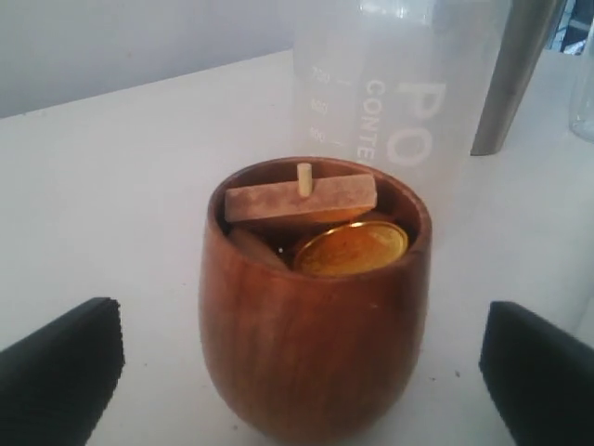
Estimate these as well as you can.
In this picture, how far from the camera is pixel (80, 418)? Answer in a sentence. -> From the viewpoint of this photo, pixel (80, 418) is 9.9 cm away.
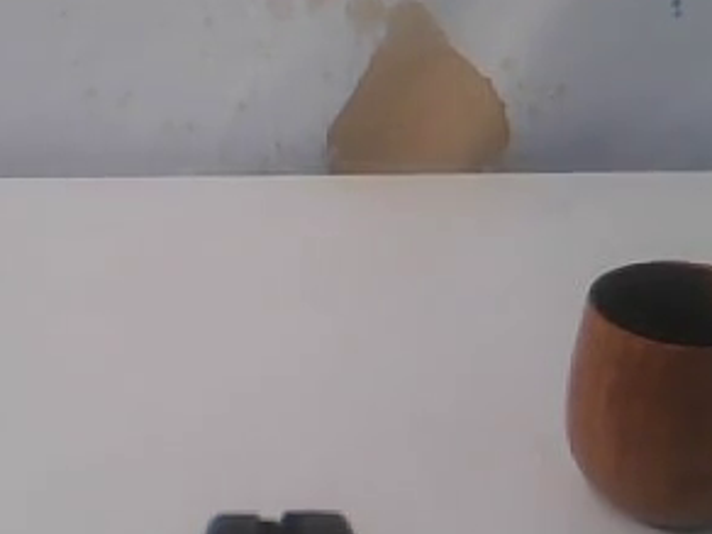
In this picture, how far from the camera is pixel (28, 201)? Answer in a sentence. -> From the viewpoint of this photo, pixel (28, 201) is 68.7 cm away.
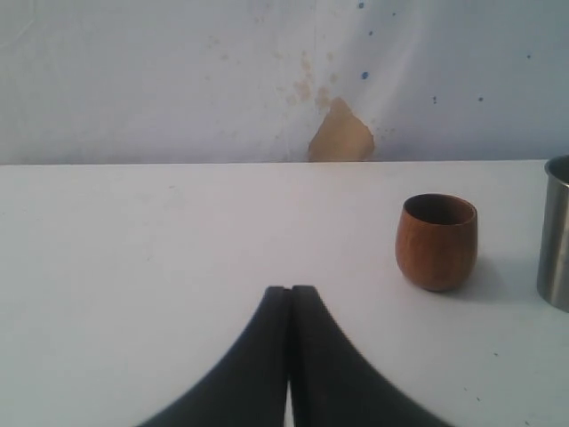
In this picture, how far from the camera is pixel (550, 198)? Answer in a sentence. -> From the viewpoint of this photo, pixel (550, 198) is 36.1 cm away.
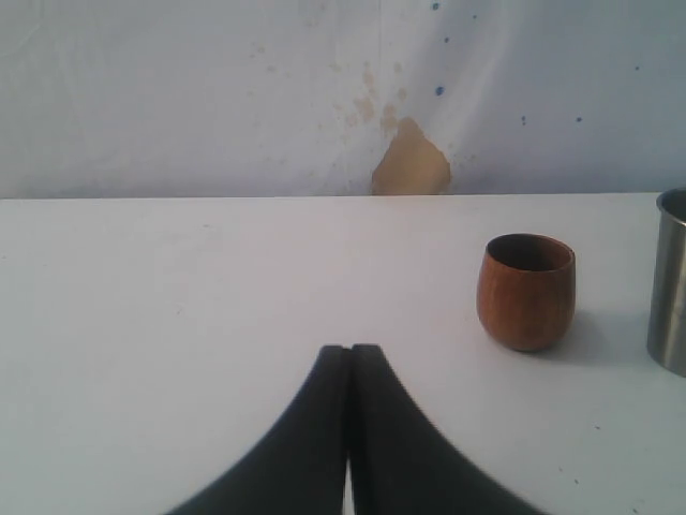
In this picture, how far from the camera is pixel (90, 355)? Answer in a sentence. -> From the viewpoint of this photo, pixel (90, 355) is 44.1 cm away.
